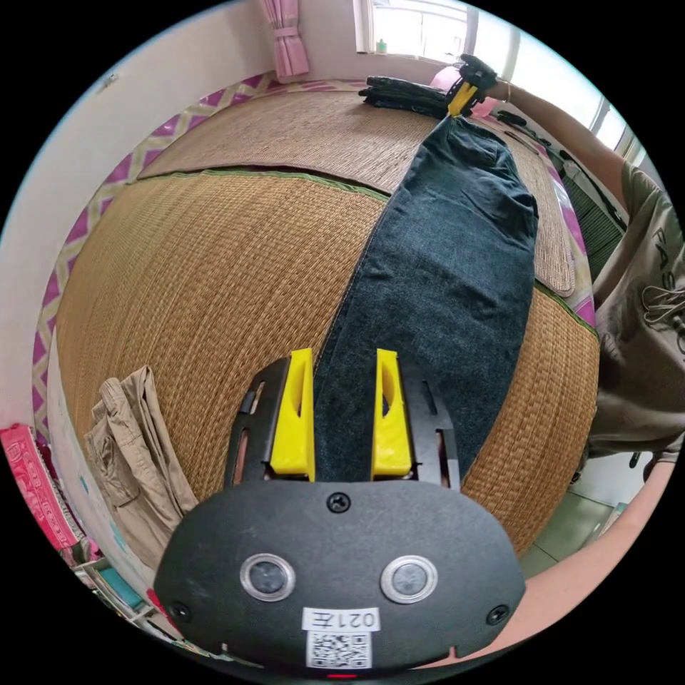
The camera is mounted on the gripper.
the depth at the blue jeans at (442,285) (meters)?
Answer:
0.221 meters.
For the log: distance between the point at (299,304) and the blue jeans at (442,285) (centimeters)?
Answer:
17.4 centimeters.
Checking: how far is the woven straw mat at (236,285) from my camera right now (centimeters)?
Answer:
23.9 centimeters.
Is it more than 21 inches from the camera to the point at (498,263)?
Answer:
No.
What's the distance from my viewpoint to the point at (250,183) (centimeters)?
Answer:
28.9 centimeters.
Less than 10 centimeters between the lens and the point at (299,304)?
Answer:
No.
